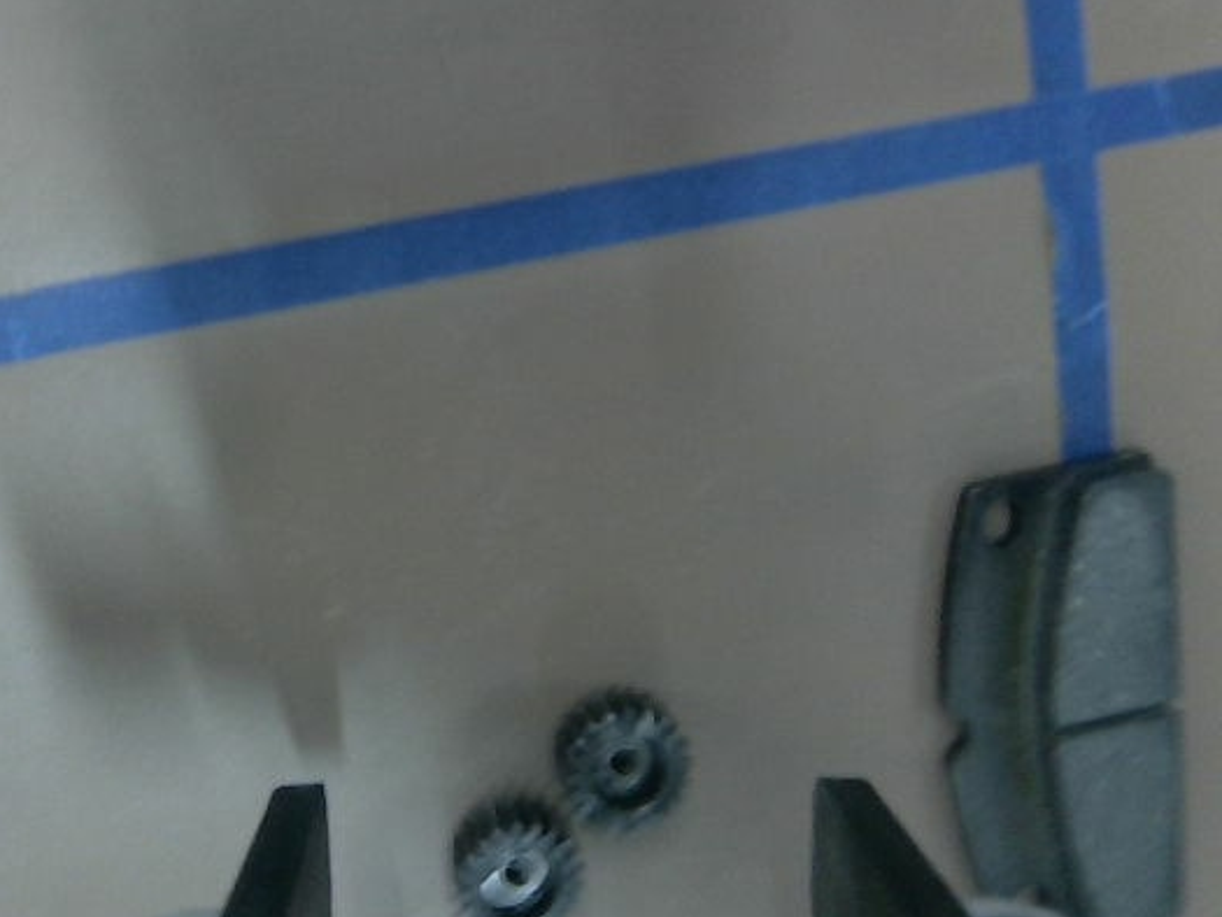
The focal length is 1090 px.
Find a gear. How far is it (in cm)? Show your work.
Position in the image: (620, 745)
Endpoints: (598, 691), (645, 821)
Size in the image = √((645 - 598)² + (821 - 691)²) = 138 px
Real size ≈ 2.4 cm
Depth = focal length · real size / size in the image = 1090 · 2.4 / 138 = 19.0 cm
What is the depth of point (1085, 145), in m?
0.181
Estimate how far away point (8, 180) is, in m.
0.160
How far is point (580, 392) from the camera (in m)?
0.178
